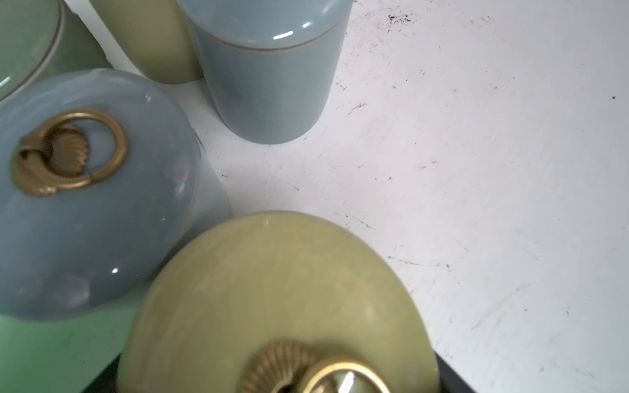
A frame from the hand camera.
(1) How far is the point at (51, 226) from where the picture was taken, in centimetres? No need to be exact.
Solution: 7 centimetres or so.
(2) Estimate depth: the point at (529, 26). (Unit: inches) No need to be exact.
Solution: 9 inches or so.
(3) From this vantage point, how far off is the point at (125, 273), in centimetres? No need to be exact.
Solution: I'd estimate 7 centimetres.
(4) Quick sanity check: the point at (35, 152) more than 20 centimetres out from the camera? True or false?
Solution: false
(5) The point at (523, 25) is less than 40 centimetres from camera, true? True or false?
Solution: true
